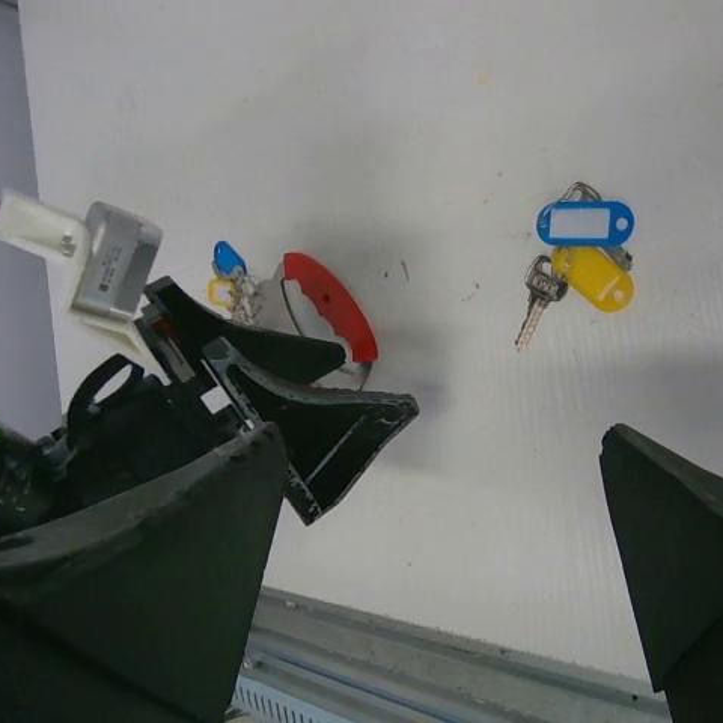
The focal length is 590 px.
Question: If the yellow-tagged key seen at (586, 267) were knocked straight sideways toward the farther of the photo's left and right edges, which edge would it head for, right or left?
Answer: left

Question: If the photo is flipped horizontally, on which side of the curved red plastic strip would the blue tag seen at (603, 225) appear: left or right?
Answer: left

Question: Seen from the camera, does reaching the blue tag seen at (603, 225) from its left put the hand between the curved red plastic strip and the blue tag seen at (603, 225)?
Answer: yes

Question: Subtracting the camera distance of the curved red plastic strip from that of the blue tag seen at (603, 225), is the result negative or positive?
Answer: negative

